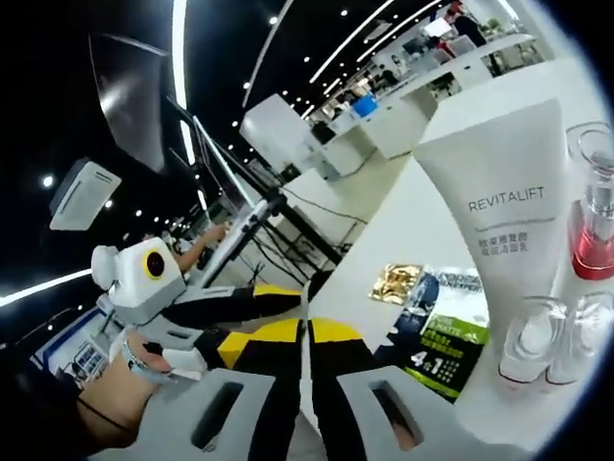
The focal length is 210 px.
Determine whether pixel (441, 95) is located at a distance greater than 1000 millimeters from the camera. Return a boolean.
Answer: True
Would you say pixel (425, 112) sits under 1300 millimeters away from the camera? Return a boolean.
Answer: False
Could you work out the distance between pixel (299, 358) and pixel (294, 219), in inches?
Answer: 22.4
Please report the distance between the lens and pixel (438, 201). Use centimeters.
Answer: 31.2
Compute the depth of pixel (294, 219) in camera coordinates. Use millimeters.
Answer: 632
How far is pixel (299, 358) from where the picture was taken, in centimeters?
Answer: 7.0
